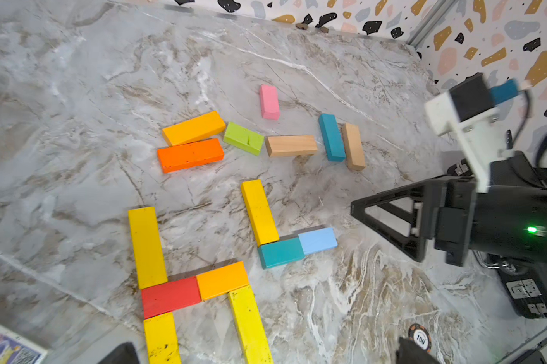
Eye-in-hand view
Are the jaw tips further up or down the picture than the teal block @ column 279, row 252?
Down

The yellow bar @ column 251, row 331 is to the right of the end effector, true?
Nope

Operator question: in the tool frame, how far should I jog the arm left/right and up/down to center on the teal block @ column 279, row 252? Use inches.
0.7 inches right; 4.9 inches down

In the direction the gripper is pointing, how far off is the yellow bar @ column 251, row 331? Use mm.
149 millimetres

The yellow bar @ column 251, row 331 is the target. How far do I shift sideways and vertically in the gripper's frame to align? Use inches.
0.7 inches left; 6.8 inches down

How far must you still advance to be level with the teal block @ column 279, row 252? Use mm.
228 millimetres

